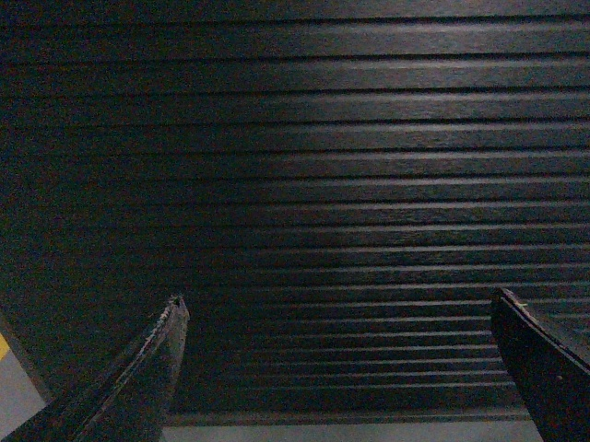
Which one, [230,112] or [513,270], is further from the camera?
[513,270]

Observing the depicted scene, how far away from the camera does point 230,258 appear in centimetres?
34.0

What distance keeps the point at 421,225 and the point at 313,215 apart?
0.095m

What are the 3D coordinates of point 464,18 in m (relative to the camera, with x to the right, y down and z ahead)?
(0.108, -0.142, 0.248)

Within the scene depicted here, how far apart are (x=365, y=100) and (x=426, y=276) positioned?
0.579 feet

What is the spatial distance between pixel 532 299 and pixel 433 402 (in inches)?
7.25

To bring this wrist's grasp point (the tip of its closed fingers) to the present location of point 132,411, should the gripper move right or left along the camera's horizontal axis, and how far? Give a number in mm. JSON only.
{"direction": "left", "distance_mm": 42}

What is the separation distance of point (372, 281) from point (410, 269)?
0.121 ft

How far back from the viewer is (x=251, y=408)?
0.457m

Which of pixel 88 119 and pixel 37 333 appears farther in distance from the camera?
pixel 37 333

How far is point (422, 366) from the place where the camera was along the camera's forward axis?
0.421 m

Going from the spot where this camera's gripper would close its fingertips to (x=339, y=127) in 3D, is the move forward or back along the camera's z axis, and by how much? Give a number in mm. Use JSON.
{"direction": "forward", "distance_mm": 181}

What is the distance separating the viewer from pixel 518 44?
254 mm

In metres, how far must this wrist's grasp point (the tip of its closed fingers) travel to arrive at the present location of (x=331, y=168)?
0.209

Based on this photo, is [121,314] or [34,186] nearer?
[34,186]

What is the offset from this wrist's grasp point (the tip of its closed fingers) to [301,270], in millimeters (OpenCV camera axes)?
(-10, 16, 248)

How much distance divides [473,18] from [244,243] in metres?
0.242

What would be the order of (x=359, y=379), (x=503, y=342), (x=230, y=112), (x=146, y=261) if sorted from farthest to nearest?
(x=359, y=379) → (x=146, y=261) → (x=230, y=112) → (x=503, y=342)

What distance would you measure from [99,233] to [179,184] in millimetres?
90

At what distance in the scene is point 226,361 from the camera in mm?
411

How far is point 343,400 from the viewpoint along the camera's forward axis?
45.2 centimetres

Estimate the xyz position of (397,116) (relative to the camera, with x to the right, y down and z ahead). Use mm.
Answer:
(71, -85, 277)

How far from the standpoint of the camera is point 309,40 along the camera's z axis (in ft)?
0.822

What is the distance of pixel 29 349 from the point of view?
0.392 meters

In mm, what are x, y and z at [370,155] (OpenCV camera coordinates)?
(53, -59, 293)

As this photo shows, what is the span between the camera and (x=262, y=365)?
1.367ft

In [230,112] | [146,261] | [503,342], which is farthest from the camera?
[146,261]
